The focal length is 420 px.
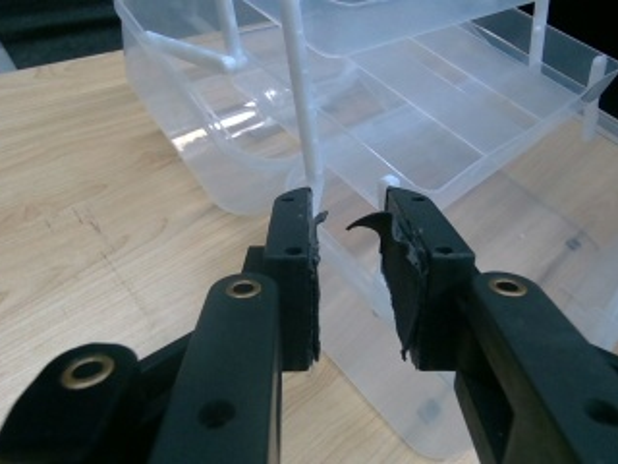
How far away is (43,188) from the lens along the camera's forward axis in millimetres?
336

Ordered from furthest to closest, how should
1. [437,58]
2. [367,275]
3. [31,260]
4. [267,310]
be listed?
[437,58], [31,260], [367,275], [267,310]

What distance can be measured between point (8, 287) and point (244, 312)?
284mm

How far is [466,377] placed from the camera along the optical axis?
79 millimetres

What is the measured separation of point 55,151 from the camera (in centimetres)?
36.3

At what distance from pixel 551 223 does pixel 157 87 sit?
1.285ft

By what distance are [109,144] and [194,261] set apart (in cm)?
15.2

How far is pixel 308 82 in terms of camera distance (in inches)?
8.13

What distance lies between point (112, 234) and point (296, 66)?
7.99 inches

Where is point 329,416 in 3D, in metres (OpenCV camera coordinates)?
(0.013, 0.117, 0.265)

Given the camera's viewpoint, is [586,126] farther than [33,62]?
No

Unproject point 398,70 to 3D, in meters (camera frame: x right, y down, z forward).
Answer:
(0.067, -0.121, 0.311)

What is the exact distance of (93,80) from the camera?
17.03 inches

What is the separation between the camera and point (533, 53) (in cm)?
36.2

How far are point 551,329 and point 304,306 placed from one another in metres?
0.04

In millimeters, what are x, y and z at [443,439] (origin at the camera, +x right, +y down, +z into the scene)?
(87, 134, 267)

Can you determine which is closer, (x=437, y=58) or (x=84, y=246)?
(x=84, y=246)

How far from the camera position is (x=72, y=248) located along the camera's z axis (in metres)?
0.31

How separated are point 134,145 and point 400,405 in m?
0.31

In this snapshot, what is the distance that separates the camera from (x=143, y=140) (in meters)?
0.39

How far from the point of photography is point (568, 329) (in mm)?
63

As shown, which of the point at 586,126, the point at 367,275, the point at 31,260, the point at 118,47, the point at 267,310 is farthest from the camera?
the point at 118,47

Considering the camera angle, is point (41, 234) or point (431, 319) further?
point (41, 234)
